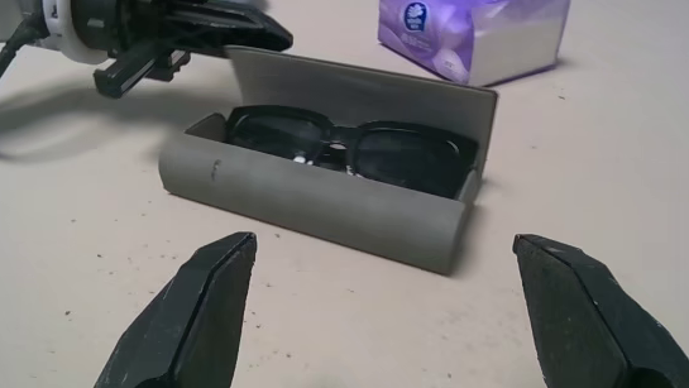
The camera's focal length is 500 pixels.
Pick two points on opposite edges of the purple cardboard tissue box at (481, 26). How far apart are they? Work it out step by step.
Real span ≈ 14.4 cm
Edge pixels: (380, 5), (559, 42)
Span in the image = √((559 − 380)² + (42 − 5)²) = 183 px
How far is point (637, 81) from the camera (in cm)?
38.6
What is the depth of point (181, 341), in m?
0.082
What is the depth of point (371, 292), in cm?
20.4
